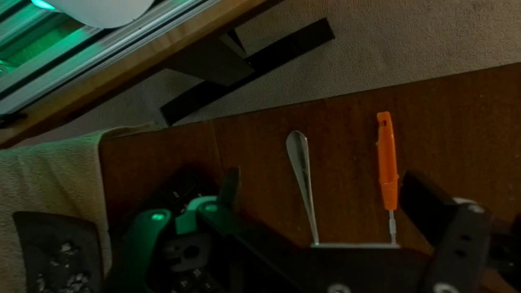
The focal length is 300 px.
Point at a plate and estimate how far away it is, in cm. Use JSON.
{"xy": [57, 222], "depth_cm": 34.0}
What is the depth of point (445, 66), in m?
1.018
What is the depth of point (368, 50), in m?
1.034
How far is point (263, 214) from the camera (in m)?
0.349
